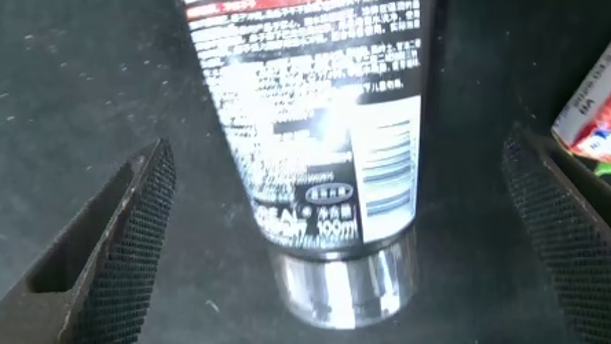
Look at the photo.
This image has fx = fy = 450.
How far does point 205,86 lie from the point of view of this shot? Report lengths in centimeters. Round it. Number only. 14
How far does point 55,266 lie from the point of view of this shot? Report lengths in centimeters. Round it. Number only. 8
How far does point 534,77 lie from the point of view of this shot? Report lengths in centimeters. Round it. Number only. 14
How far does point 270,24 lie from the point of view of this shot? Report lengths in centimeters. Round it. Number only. 11
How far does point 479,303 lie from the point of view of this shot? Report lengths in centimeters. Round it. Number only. 20
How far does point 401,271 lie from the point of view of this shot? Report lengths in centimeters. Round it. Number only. 13
